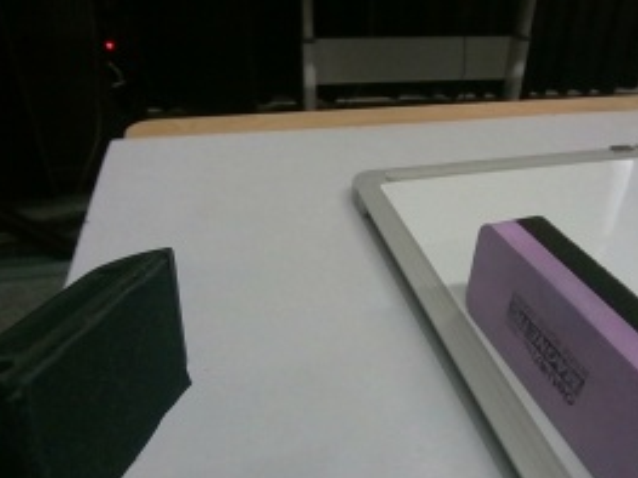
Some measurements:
Q: Roughly how far is the spot at pixel [420, 219] from the spot at pixel [515, 348] in the actual scene?
A. 6.7 centimeters
B. 12.6 centimeters
A: B
Q: Roughly how far is the spot at pixel [226, 348] from the spot at pixel [420, 209] in the actual scene?
A. 8.2 centimeters
B. 51.0 centimeters
C. 27.7 centimeters
D. 15.1 centimeters
A: D
Q: Roughly how far is the spot at pixel [568, 54] from the spot at pixel [515, 384] in the actual scene?
A. 1076.5 centimeters
B. 2349.5 centimeters
C. 493.2 centimeters
D. 226.0 centimeters
A: D
